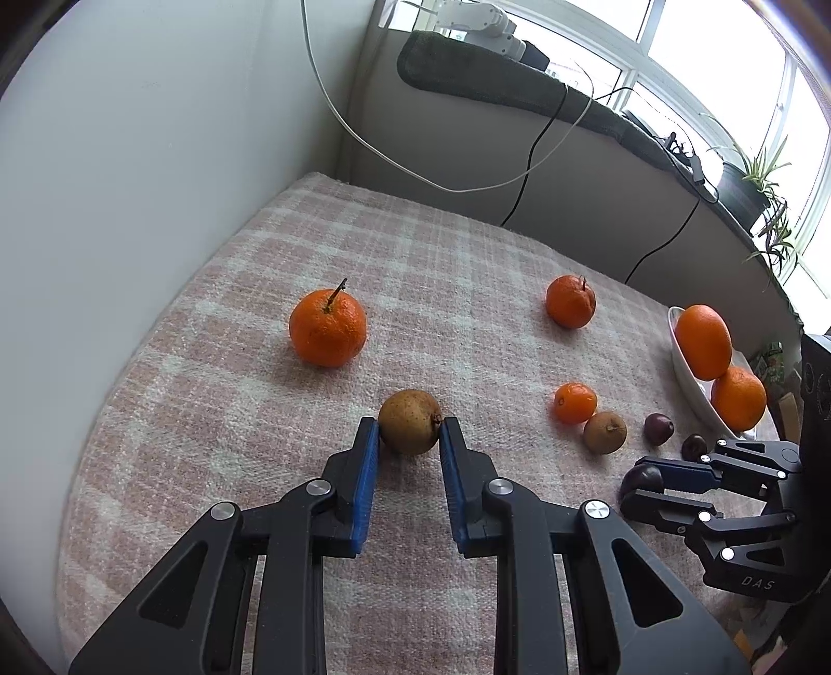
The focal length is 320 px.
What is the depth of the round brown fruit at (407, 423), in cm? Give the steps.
True size: about 2.7 cm
Endpoints: (400, 454), (417, 389)
Size in pixels = sqrt((417 - 400)^2 + (454 - 389)^2) = 67 px
Distance from the camera = focal length * true size / size in pixels = 320 * 2.7 / 67 = 12.9 cm
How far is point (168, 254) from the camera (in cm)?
13.3
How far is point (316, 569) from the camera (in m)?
0.057
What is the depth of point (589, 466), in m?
0.148
